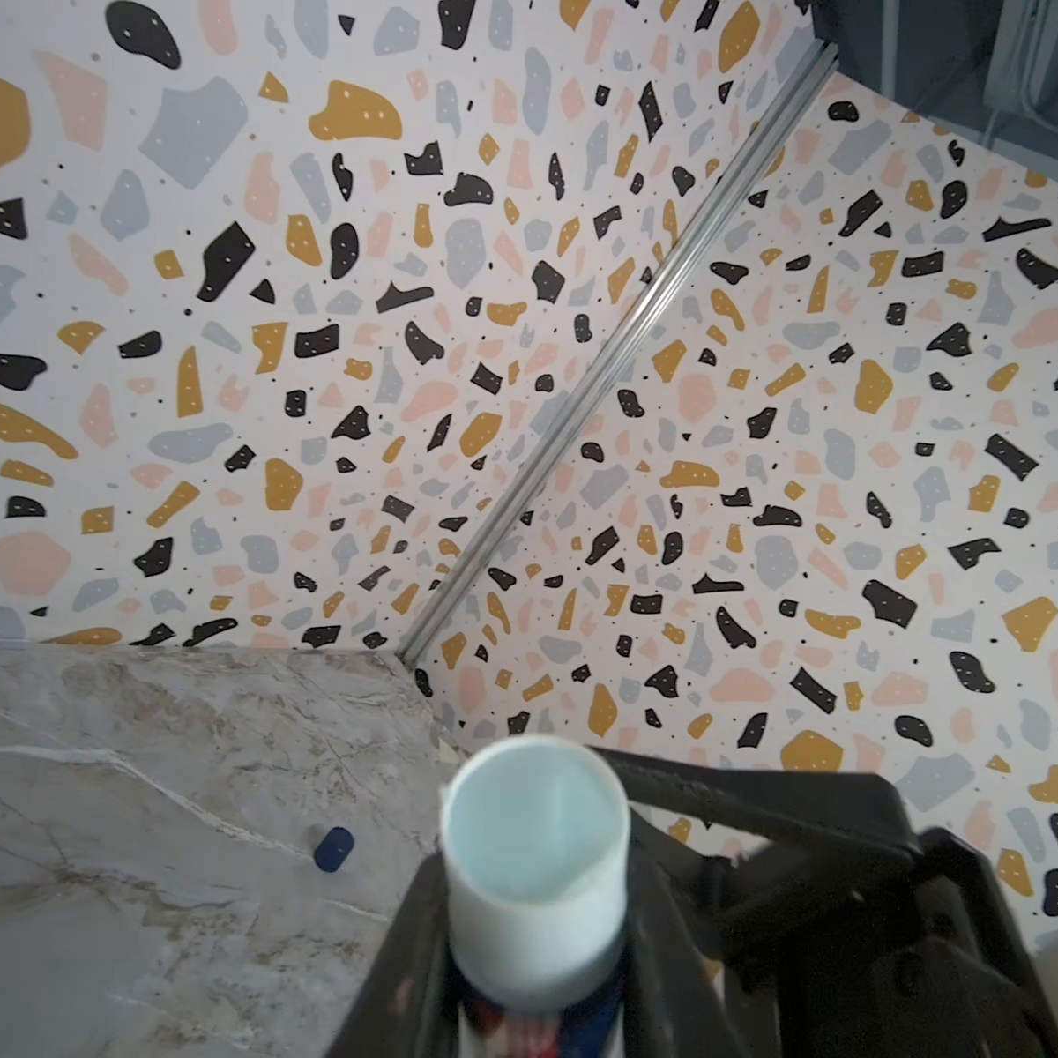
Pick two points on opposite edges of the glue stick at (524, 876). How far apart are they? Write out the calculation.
Physical span: about 2.2 cm
Opposite edges: (446, 873), (626, 881)
Span in pixels = sqrt((626 - 446)^2 + (881 - 873)^2) = 180 px
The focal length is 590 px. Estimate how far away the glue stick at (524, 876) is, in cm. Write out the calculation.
Depth = focal length * physical span / span in pixels = 590 * 2.2 / 180 = 7.2 cm
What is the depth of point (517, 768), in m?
0.077
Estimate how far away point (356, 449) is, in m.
0.638
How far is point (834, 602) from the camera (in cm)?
68.8
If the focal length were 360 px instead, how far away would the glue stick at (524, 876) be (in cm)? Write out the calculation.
Depth = focal length * physical span / span in pixels = 360 * 2.2 / 180 = 4.4 cm
